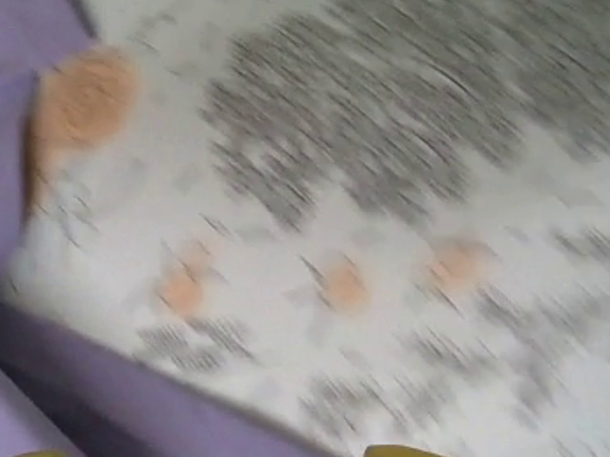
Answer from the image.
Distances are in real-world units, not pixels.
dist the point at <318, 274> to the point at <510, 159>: 5.8 centimetres
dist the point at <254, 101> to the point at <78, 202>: 6.4 centimetres
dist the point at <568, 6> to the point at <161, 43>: 11.2 centimetres
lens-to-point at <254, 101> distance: 19.8 centimetres
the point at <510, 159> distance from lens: 18.5 centimetres
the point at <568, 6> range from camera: 18.3 centimetres
